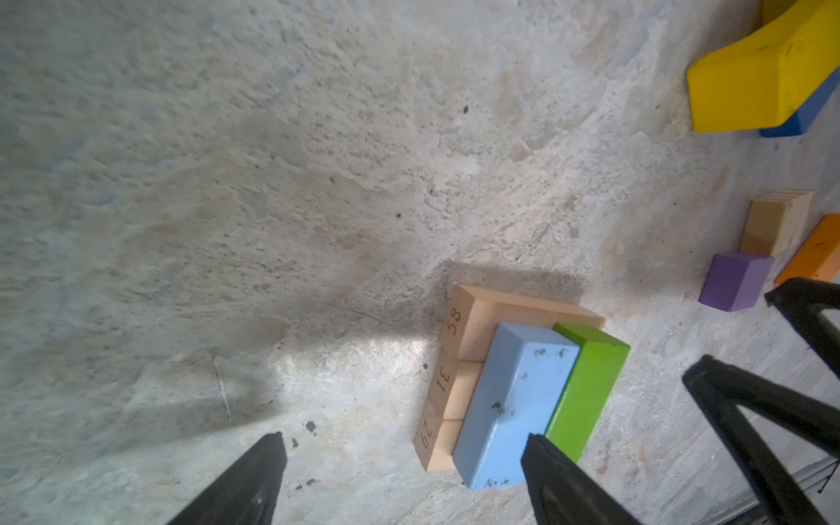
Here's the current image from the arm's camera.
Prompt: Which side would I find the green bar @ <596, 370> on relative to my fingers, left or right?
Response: right

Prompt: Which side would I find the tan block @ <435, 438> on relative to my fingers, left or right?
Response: right

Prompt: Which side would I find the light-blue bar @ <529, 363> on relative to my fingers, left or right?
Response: right

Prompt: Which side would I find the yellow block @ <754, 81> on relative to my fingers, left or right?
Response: right

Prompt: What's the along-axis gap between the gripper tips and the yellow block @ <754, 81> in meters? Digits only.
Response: 0.069

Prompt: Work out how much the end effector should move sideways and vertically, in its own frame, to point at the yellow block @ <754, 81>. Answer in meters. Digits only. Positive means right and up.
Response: 0.134, 0.101

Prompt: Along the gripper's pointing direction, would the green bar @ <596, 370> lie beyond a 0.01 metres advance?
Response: Yes

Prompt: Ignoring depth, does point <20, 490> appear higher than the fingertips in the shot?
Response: No

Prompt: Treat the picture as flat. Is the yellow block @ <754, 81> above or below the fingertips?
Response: Above

